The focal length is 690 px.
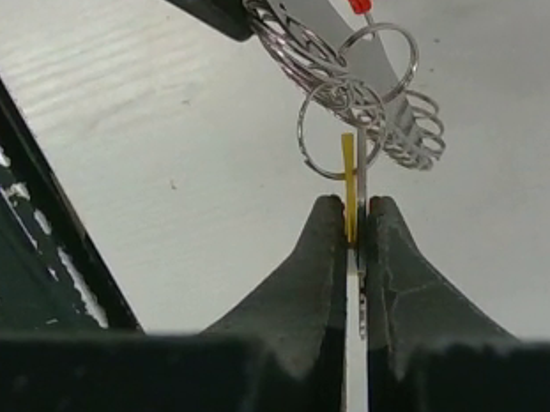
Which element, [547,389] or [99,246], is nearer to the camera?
[547,389]

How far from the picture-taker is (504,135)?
0.977ft

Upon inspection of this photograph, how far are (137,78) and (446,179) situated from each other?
0.14m

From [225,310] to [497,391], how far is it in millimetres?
315

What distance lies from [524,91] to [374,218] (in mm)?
192

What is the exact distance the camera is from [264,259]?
0.33m

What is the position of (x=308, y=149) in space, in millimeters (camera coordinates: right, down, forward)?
(15, -25, 302)

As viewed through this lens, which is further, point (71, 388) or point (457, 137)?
point (457, 137)

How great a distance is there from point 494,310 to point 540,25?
0.484 ft

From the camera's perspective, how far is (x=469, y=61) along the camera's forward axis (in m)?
0.28

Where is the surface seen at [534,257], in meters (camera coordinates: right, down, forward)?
(0.128, 0.026, 0.330)

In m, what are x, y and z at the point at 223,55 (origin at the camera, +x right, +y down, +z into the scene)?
(-0.020, -0.061, 0.281)

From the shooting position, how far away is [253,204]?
315 millimetres

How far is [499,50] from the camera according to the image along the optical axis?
0.28 m

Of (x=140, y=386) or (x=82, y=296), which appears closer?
(x=140, y=386)

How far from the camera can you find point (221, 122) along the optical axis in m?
0.29

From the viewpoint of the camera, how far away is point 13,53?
0.28m

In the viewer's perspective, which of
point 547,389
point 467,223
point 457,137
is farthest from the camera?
point 467,223

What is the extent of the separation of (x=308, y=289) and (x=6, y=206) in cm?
24.7

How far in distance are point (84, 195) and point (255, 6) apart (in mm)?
214

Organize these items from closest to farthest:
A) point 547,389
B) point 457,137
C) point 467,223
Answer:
point 547,389, point 457,137, point 467,223

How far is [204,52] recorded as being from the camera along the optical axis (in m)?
0.28

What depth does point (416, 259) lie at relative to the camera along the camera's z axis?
0.11 m
